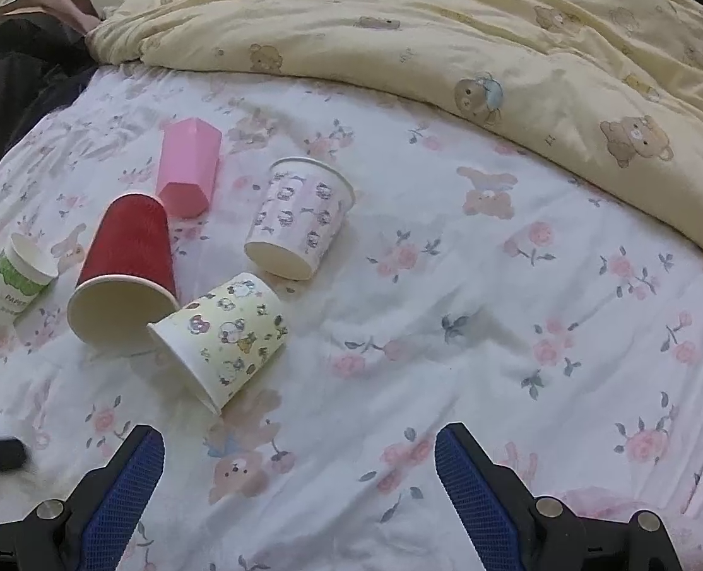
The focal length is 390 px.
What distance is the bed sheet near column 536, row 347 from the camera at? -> 23 centimeters
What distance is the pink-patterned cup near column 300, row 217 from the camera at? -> 26 centimeters
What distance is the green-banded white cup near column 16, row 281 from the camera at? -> 28 centimeters
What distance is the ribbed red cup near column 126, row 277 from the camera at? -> 22 centimeters
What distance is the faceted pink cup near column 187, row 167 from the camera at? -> 33 centimeters
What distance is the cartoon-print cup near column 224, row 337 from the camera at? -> 21 centimeters
